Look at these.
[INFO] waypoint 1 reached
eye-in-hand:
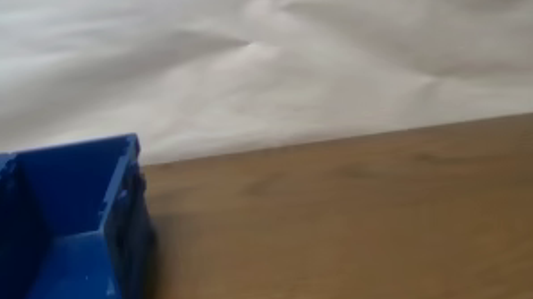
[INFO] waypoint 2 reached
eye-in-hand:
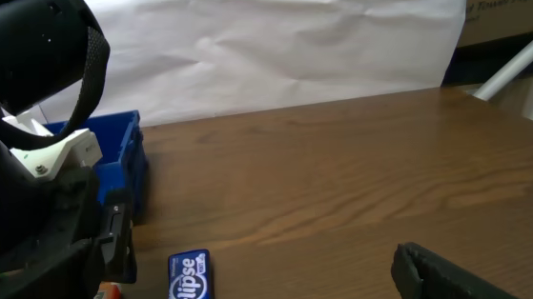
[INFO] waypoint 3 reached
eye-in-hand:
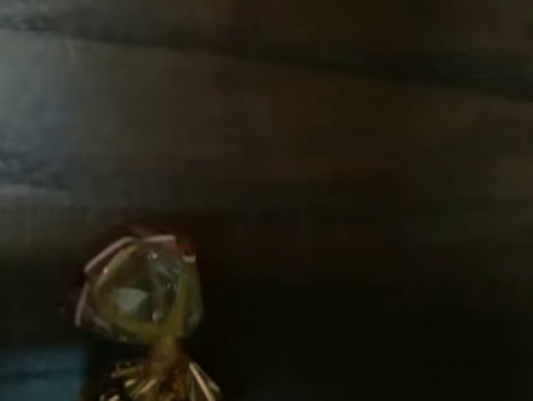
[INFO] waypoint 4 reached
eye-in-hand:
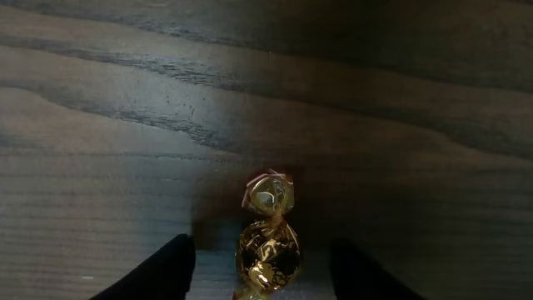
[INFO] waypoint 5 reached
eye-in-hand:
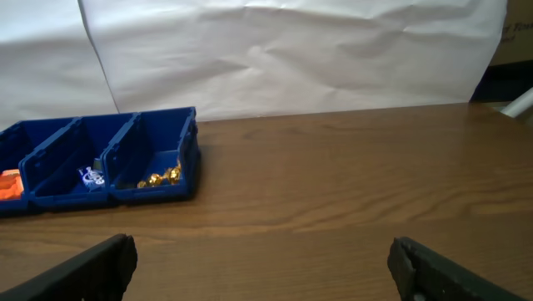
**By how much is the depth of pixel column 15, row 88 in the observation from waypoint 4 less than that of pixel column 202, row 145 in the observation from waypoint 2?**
43.1 cm

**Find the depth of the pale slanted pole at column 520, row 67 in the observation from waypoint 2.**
78.9 cm

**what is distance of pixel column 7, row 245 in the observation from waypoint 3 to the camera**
9.8 cm

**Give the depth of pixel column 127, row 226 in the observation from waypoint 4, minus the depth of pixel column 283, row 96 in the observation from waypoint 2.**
-52.7 cm

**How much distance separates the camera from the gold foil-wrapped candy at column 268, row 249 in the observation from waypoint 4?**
8.7 cm

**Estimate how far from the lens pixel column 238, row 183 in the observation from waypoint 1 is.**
56.7 cm

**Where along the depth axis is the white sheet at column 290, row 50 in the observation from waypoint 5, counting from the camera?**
54.2 cm

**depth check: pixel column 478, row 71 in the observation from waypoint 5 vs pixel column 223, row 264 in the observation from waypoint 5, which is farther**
pixel column 478, row 71 in the observation from waypoint 5

